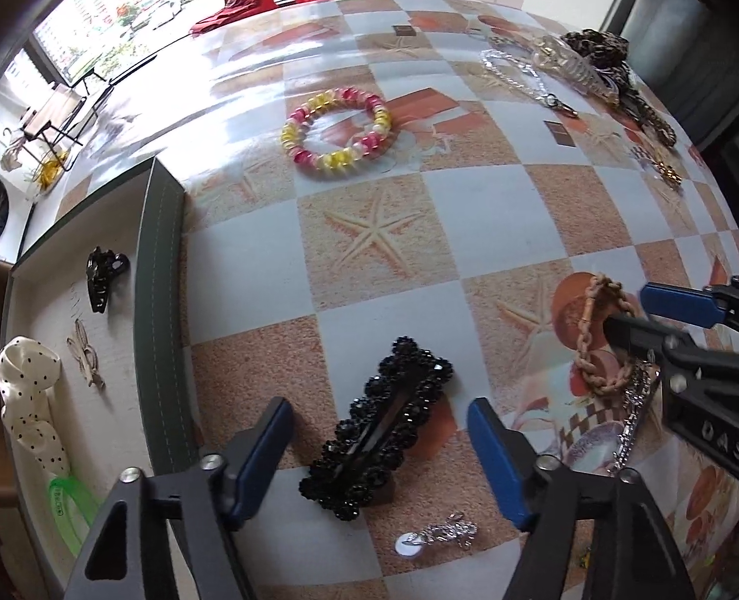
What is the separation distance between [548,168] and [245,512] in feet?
0.728

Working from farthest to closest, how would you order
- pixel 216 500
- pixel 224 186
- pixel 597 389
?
pixel 224 186, pixel 597 389, pixel 216 500

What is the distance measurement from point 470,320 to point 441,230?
0.046 metres

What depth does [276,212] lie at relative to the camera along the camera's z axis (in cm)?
14.7

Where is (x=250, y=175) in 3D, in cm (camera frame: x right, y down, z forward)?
(-6.9, -7.4, 15.6)

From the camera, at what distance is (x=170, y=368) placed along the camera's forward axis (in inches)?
4.48

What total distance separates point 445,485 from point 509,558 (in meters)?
0.058

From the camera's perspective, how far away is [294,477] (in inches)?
4.36

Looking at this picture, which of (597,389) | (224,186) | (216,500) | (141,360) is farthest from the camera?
(224,186)

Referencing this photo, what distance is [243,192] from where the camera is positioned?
0.153 m

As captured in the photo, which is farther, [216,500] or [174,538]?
[174,538]

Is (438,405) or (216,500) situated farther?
(438,405)

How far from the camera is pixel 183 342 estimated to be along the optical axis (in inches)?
5.09

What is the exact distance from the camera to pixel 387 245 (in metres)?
0.139

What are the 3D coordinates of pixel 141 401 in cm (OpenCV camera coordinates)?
(-8.8, 3.6, 8.7)

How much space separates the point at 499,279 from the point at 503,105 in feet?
0.473

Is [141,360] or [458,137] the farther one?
[458,137]

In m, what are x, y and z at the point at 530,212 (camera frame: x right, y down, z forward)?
(0.087, -0.050, 0.144)

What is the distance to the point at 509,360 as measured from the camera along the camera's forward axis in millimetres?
122

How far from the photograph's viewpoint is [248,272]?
138mm

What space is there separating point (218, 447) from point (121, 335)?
0.086 m

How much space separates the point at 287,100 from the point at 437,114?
0.341 feet

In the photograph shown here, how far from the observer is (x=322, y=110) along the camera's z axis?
16.9cm
